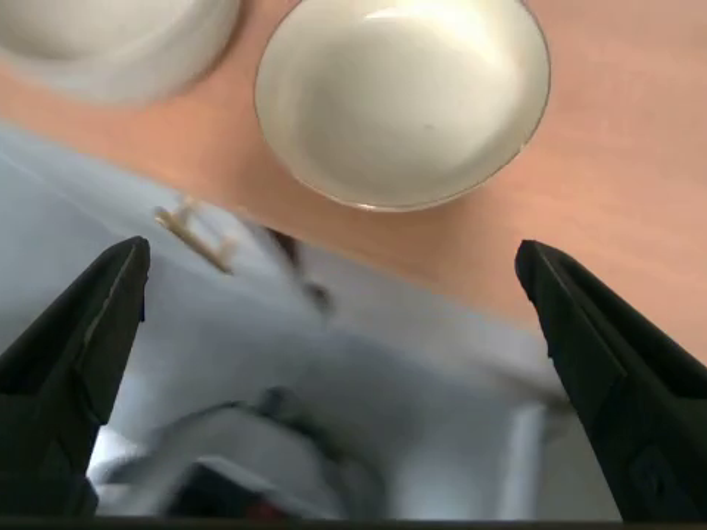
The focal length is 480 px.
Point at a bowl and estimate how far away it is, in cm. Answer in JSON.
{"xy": [405, 81], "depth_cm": 26.9}
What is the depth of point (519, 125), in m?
0.242
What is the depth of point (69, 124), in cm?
30.0
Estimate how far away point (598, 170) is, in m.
0.238
